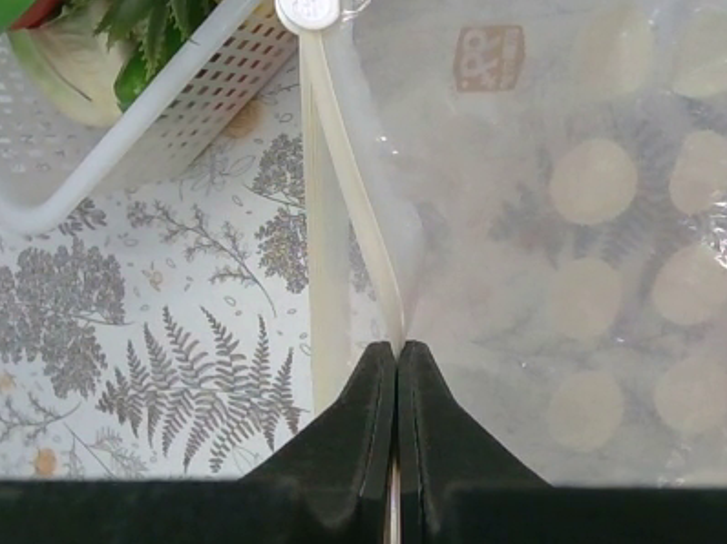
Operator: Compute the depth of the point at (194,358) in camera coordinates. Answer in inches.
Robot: 17.5 inches
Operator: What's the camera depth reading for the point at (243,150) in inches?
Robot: 16.8 inches
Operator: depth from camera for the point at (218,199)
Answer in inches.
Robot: 17.2 inches
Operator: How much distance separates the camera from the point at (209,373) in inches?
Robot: 17.3 inches
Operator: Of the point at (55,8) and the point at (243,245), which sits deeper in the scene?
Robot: The point at (243,245)
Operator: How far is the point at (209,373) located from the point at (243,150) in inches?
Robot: 5.3 inches
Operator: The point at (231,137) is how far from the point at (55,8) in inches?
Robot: 4.6 inches
